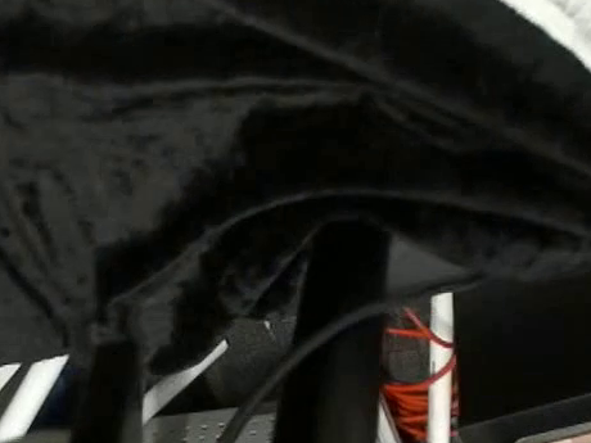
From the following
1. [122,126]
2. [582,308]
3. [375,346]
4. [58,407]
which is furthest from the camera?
[58,407]

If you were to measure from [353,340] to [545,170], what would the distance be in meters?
0.114

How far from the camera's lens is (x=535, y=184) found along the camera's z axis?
1.109 ft

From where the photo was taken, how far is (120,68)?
13.86 inches

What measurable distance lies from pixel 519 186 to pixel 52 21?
0.598 feet

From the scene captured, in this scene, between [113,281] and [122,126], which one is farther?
[113,281]

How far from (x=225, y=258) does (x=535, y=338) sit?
2.202 feet

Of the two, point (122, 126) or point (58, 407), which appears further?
point (58, 407)

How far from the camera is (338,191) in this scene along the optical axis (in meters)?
0.333

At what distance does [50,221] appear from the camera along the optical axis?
396mm

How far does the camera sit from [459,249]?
341mm

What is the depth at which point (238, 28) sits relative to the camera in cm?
33.8

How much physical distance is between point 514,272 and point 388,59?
0.306 ft

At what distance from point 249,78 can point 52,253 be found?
4.99 inches

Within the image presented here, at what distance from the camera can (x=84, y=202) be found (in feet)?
1.275

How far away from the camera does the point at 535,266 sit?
0.356 m

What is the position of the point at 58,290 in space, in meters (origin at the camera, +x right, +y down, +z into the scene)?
(-0.105, 0.031, 0.410)

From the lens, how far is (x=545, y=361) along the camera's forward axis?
947 millimetres

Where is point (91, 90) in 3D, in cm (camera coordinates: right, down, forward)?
(-7.7, -5.0, 35.3)

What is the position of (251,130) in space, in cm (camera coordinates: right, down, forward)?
(-1.8, -3.5, 36.4)

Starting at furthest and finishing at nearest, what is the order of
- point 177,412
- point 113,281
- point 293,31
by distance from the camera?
point 177,412, point 113,281, point 293,31

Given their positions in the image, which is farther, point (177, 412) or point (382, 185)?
point (177, 412)
